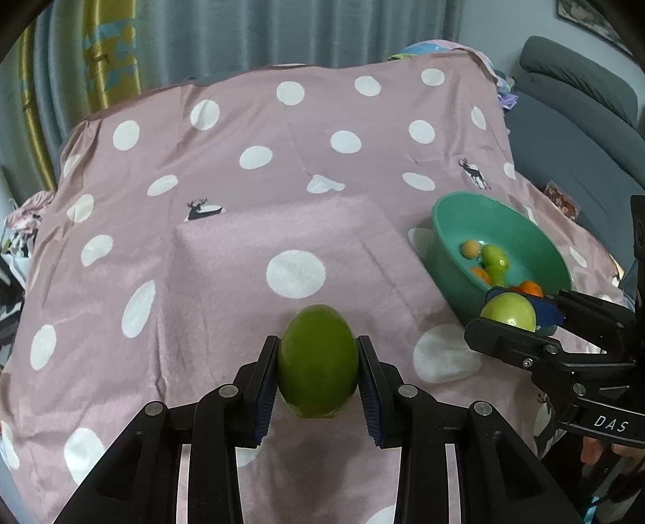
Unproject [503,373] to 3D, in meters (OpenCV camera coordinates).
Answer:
(0.173, 0.103, 0.181)

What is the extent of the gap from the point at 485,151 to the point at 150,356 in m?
0.778

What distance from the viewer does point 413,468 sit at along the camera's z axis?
45 mm

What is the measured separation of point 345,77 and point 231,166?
37.5cm

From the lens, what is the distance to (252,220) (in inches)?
12.64

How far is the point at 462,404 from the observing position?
0.167m

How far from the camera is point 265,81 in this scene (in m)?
0.479

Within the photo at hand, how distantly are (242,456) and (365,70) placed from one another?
78.2 cm

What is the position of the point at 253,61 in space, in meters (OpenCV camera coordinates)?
(-0.250, -0.750, 0.708)

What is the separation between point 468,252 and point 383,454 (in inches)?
10.99

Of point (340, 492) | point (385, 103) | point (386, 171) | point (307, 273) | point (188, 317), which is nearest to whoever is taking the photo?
point (340, 492)

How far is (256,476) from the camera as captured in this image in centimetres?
12.5

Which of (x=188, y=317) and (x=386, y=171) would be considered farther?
(x=386, y=171)

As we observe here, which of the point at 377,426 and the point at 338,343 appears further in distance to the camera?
the point at 338,343

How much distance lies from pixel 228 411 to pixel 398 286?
0.224m

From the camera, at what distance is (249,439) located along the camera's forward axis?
0.204 feet

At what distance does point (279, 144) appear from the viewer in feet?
1.628

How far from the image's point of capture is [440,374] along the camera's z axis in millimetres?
194

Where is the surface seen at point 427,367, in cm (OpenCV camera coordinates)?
(9.7, 9.6, 20.6)

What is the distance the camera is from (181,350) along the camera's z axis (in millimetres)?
204

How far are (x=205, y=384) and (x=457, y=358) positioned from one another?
0.228 metres

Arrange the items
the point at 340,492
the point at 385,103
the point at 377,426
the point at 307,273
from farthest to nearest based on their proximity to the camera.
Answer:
1. the point at 385,103
2. the point at 307,273
3. the point at 340,492
4. the point at 377,426
